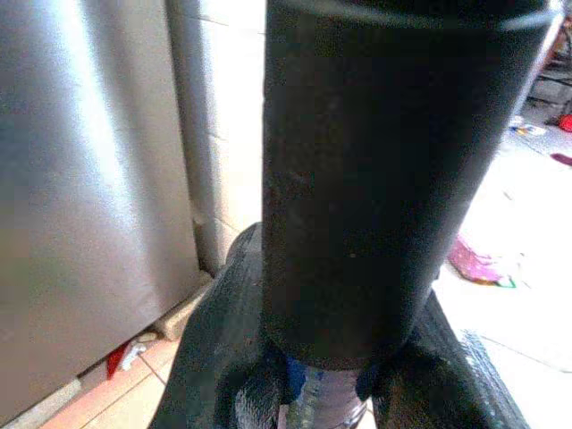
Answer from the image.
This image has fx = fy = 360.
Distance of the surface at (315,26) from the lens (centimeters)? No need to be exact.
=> 5 cm.
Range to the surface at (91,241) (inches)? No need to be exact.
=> I'd estimate 26 in.
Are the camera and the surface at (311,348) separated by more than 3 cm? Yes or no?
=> yes
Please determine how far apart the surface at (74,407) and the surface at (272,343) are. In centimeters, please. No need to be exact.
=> I get 96 cm.
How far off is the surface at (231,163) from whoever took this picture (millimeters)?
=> Roughly 806 mm from the viewpoint.
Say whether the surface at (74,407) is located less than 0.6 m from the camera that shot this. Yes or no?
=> no
